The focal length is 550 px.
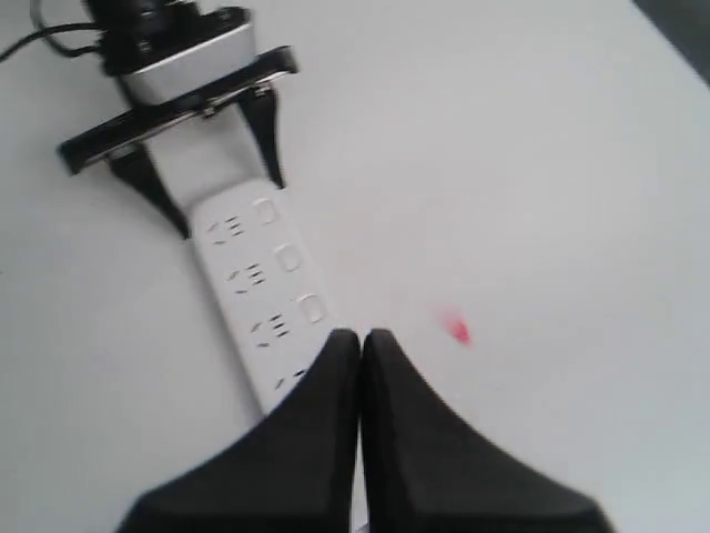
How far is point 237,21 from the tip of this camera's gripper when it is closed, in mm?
243

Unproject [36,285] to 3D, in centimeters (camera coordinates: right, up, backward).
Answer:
(-24.2, -3.2, -42.1)

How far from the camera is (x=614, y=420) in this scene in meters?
0.38

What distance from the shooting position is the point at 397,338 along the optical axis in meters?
0.40

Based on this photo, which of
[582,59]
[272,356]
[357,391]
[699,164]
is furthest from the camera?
[582,59]

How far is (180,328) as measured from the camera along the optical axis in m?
0.41

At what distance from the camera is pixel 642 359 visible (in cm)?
39.2

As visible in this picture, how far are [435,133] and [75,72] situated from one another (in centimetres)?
32.4

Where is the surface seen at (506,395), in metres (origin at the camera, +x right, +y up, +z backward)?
(0.107, -0.106, -0.385)

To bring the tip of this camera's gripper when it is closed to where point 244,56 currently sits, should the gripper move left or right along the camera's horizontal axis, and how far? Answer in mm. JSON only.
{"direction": "left", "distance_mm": 63}

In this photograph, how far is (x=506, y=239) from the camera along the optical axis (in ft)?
1.40

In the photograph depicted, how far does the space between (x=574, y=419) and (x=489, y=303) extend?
0.10m

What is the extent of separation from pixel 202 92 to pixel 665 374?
1.211ft

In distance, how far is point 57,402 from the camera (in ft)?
1.28

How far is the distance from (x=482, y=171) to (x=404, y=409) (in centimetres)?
38.7

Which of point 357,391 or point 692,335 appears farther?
point 692,335

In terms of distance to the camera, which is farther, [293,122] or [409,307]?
[293,122]

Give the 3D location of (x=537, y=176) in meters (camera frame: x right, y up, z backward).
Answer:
(0.148, 0.055, -0.444)

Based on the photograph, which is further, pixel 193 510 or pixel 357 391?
pixel 357 391

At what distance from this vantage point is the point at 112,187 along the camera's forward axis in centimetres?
45.0

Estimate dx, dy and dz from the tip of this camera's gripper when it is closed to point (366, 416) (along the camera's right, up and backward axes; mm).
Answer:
(1, 2, 19)

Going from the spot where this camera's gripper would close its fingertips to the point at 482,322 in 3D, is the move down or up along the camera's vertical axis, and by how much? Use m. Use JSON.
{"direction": "down", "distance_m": 0.024}

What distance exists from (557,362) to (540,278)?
2.47 inches

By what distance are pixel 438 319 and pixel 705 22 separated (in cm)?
37.5

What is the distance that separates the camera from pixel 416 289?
41.3 cm

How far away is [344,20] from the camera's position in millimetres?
507

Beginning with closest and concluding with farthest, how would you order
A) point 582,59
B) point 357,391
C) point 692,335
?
1. point 357,391
2. point 692,335
3. point 582,59
